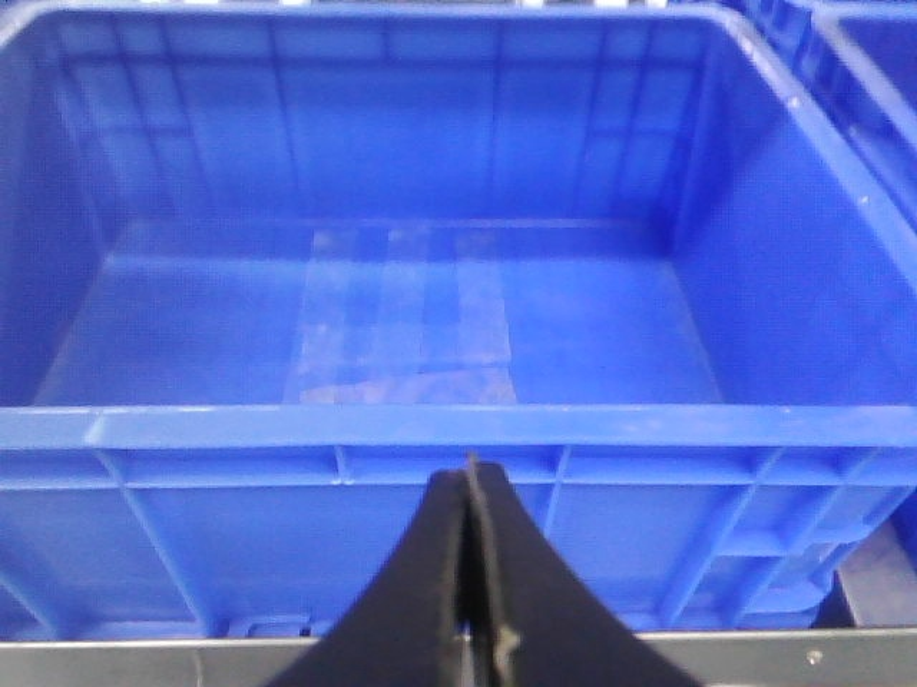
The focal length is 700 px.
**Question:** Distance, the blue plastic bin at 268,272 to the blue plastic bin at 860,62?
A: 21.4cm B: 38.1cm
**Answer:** B

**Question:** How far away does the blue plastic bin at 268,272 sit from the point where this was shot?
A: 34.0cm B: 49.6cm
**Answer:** B

